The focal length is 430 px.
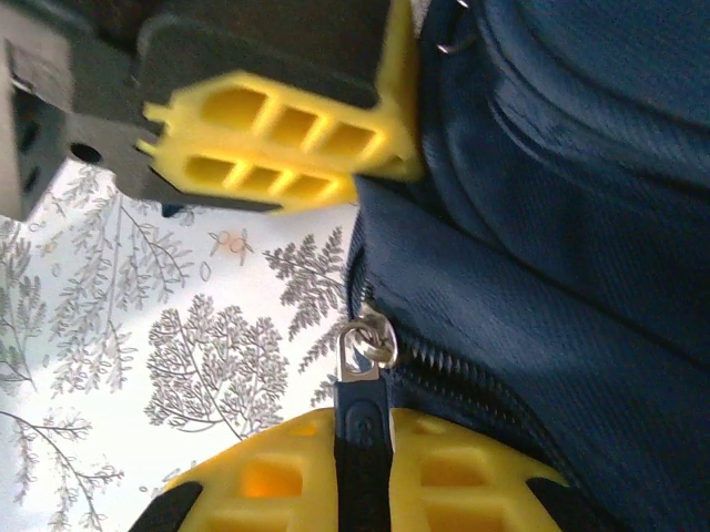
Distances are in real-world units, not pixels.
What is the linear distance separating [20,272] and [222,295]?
0.419 ft

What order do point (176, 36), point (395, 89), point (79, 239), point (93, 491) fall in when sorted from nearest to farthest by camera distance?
point (176, 36) < point (395, 89) < point (93, 491) < point (79, 239)

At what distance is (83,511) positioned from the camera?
15.6 cm

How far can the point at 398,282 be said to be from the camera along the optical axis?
0.283 ft

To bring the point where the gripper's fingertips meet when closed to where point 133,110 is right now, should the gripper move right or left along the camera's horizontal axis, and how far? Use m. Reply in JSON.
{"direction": "left", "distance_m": 0.035}

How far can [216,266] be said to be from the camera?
0.184 metres

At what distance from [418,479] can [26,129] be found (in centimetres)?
8.6

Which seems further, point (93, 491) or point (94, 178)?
point (94, 178)

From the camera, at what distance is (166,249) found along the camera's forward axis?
0.197 meters

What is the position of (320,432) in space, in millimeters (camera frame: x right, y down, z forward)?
(-7, 31, 79)

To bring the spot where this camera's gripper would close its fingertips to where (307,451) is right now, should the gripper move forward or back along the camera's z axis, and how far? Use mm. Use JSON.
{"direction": "back", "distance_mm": 21}

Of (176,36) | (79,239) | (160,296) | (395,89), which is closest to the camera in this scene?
(176,36)

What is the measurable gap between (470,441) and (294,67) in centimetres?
6.7

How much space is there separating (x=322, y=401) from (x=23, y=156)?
10.7 centimetres

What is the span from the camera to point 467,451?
0.072 m

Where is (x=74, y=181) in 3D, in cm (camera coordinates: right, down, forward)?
(-15.9, -4.7, 24.1)

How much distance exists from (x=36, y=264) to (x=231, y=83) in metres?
0.218

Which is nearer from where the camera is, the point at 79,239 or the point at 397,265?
the point at 397,265

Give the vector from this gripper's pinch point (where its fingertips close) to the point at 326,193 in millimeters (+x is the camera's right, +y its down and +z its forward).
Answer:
(-9, -53, 11)

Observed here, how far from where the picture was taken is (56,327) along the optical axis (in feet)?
0.650

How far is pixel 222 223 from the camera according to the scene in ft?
0.635

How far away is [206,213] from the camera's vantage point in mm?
199

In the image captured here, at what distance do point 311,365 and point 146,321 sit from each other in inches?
3.15

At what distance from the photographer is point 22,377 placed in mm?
192

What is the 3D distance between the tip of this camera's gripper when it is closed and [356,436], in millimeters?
17

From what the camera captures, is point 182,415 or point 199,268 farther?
point 199,268

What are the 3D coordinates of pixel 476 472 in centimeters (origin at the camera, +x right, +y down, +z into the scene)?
(2.0, 3.4, 7.1)
